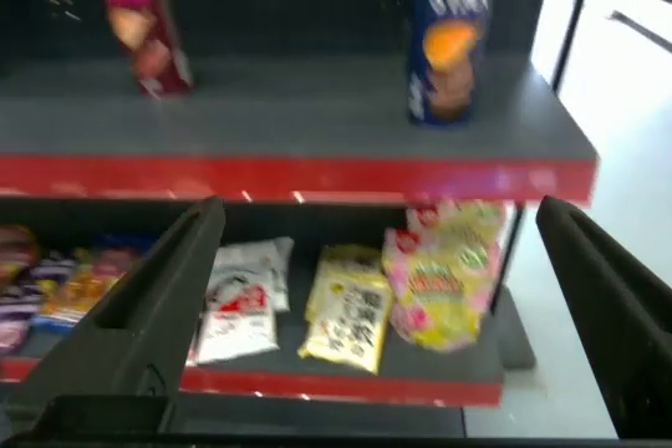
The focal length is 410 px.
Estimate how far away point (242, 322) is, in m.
0.709
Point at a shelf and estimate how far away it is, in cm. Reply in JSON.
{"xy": [261, 125], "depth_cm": 43.4}
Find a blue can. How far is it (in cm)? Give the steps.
Location: (448, 62)
Edge pixels: (408, 57), (478, 64)
Span in pixels = sqrt((478 - 408)^2 + (64 - 57)^2) = 70 px
Real span: about 6.4 cm
Depth = focal length * real span / span in pixels = 410 * 6.4 / 70 = 37.5 cm
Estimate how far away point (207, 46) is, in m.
0.619
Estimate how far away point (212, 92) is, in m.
0.516
